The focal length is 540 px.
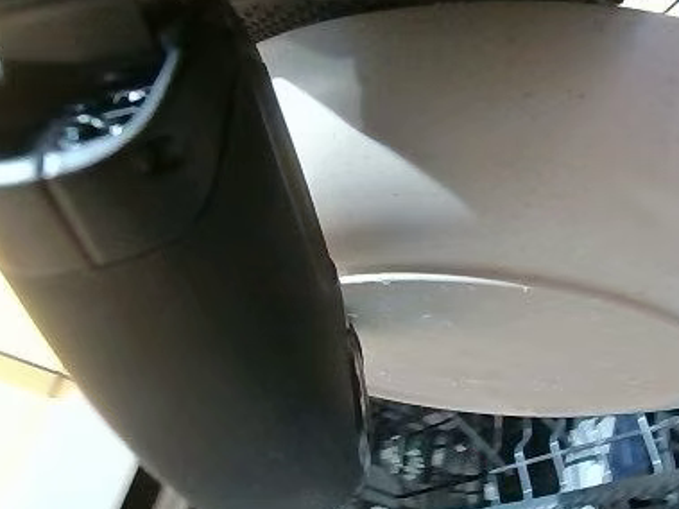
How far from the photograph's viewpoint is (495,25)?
0.282 feet

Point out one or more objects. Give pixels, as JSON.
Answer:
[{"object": "plate", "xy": [595, 215]}]

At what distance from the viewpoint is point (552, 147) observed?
3.60 inches

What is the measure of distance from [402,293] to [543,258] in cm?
2.9

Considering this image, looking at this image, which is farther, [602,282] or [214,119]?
[602,282]

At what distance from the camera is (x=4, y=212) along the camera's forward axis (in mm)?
60

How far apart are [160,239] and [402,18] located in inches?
2.13

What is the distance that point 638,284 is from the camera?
0.332 ft

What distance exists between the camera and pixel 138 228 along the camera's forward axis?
0.200ft

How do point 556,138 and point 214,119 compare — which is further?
point 556,138

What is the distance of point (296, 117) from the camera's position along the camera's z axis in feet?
0.319

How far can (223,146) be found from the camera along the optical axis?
0.202 feet

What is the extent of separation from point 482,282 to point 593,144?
0.031m

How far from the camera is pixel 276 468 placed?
9.5 centimetres

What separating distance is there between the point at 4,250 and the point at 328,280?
1.70 inches

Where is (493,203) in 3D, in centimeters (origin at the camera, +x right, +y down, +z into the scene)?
(2.6, -0.9, 9.2)

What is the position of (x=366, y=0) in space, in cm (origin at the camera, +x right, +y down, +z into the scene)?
(0.4, -3.8, 8.1)

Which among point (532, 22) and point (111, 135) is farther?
point (532, 22)
